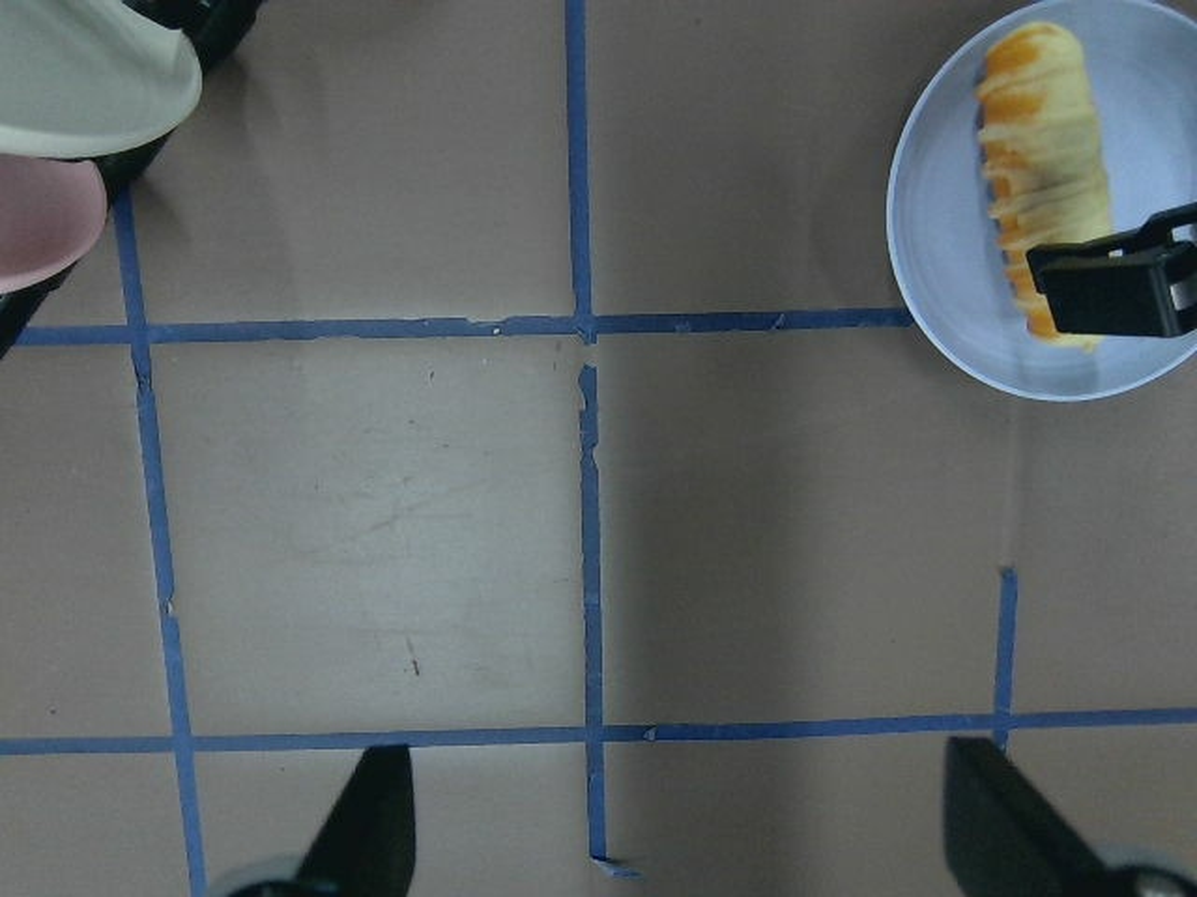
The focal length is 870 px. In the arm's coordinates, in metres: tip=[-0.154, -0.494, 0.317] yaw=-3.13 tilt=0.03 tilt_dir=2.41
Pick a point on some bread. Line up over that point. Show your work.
Bread: at (1040, 129)
Where the gripper would land: (616, 476)
Gap right in the picture ≈ 0.208 m
Gap up in the picture ≈ 0.174 m
Picture right, in the arm's axes = (cos(yaw), sin(yaw)) = (cos(-3.13), sin(-3.13)) = (-1.000, -0.012)
Picture up, in the arm's axes = (-sin(yaw), cos(yaw)) = (0.012, -1.000)
Move = gap right × picture right + gap up × picture up = 0.208 × (-1.000, -0.012) + 0.174 × (0.012, -1.000) = (-0.206, -0.176) m
Goal = tip + move = (-0.154, -0.494) + (-0.206, -0.176) = (-0.360, -0.670) m
Length of the move = √((-0.206)² + (-0.176)²) = 0.271 m
Lined up before the move (within 0.02 m)? 0.271 ≥ 0.02, so no
